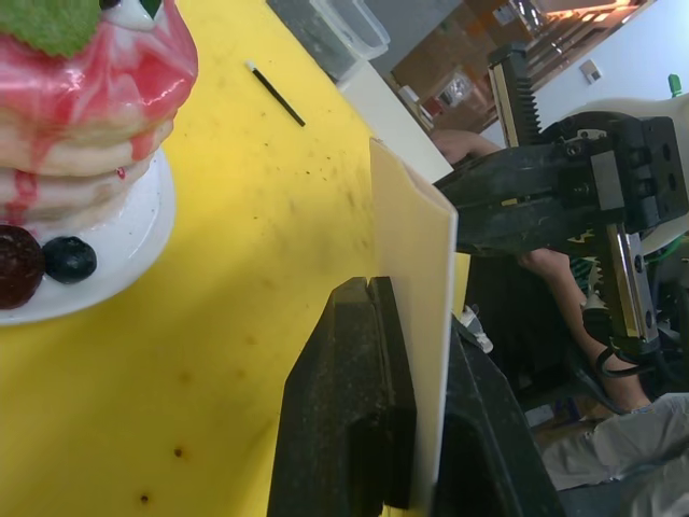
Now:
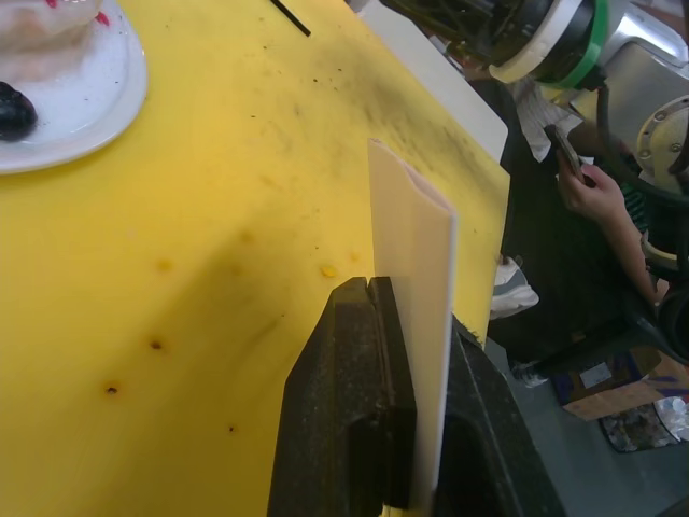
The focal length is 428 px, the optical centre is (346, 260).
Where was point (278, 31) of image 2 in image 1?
[277, 125]
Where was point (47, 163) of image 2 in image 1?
[102, 299]
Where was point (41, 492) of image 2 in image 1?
out of view
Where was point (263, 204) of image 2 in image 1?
[263, 306]
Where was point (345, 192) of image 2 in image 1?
[329, 285]
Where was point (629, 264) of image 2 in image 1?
[572, 319]
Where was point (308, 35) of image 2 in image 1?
[302, 125]
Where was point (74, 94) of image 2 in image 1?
[121, 228]
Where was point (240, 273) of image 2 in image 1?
[244, 377]
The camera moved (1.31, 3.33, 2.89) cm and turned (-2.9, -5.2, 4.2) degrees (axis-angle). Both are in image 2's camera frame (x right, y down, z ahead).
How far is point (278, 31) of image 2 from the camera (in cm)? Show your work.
In image 1: (277, 125)
Lens distortion: small
Without the rotation = (277, 125) rotated by (2.9, 5.2, -4.2) degrees = (305, 107)
Parallax in y = 107 - 31 = 76 px
Pixels from centre = 107 - 260 = -153 px
Depth = (focal length * move down - pixels from centre * move ahead) / parallax = (428 * 3.33 - (-153) * 2.89) / 76 = (1425.24 - (-442.17)) / 76 = 1867.41 / 76 = 24.6 cm
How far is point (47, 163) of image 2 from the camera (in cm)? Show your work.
In image 1: (102, 299)
Lens distortion: small
Without the rotation = (102, 299) rotated by (2.9, 5.2, -4.2) degrees = (154, 291)
Parallax in y = 291 - 163 = 128 px
Pixels from centre = 291 - 260 = 31 px
Depth = (focal length * move down - pixels from centre * move ahead) / parallax = (428 * 3.33 - 31 * 2.89) / 128 = (1425.24 - 89.59) / 128 = 1335.65 / 128 = 10.4 cm
